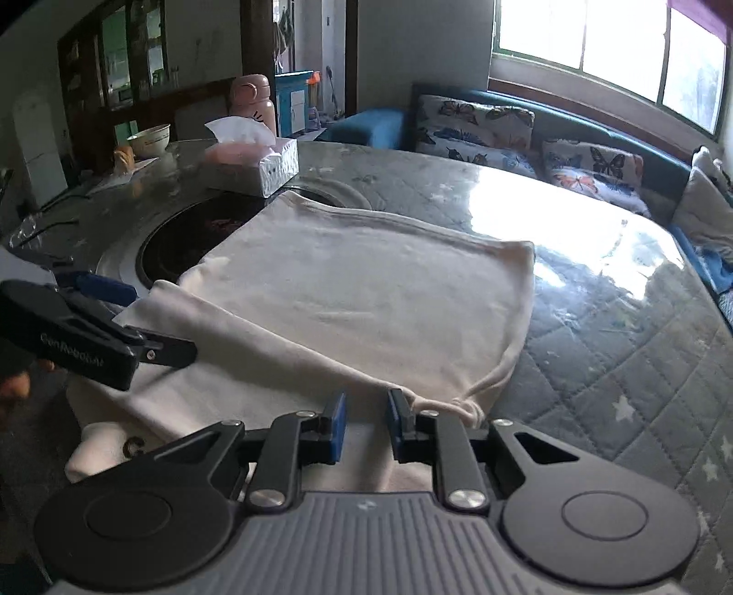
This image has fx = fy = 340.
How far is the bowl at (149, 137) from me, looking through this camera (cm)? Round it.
58 cm.
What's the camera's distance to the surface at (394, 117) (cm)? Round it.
140 cm.
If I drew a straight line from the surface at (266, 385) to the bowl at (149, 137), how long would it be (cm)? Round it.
76 cm.
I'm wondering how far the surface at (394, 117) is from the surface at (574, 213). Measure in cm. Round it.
129 cm.
